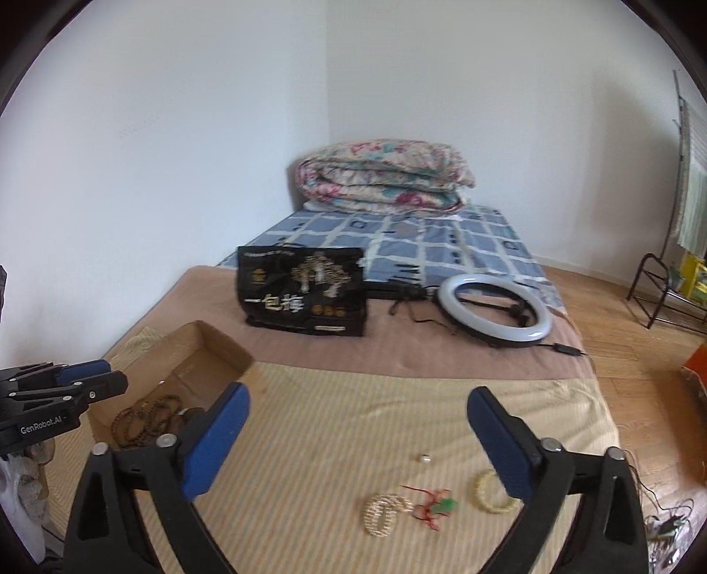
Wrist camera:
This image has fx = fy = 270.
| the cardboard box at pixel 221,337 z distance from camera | 0.378 m |
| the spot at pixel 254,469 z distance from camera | 0.268 m |
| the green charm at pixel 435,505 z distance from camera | 0.229 m |
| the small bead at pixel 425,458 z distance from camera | 0.280 m |
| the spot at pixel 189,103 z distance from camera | 0.473 m |
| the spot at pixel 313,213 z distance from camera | 1.158 m |
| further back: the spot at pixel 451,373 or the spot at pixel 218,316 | the spot at pixel 218,316 |
